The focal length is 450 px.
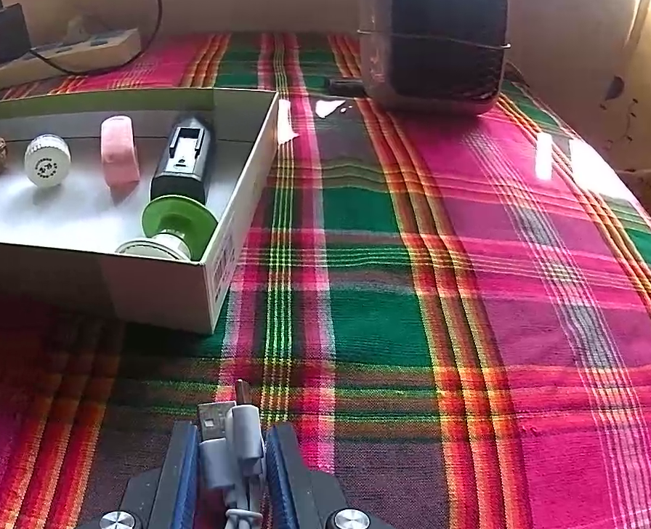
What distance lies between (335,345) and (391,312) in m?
0.030

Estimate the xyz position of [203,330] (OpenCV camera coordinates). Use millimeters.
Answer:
(-44, 24, 155)

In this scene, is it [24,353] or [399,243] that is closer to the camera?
[24,353]

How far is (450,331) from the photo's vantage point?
17.1cm

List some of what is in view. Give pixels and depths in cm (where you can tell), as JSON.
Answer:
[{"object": "folded grey USB cable", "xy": [235, 491]}, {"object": "small heater", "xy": [434, 30], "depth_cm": 27.8}]

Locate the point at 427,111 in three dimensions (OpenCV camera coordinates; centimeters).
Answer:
(8.2, -11.8, 32.6)

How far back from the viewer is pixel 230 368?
14.7 cm

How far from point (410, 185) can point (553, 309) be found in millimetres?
102

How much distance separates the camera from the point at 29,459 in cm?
11.0

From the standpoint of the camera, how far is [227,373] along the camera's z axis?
145 mm

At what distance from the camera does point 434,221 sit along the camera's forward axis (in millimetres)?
225

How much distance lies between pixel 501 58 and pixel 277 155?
19.7 cm

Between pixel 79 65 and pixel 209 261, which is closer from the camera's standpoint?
pixel 209 261

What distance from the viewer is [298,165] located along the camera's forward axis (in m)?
0.250

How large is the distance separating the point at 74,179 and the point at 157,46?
1.002 feet

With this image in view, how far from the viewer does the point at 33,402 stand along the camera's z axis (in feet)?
0.412

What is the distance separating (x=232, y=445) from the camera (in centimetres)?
10.6

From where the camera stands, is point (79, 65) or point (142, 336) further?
point (79, 65)
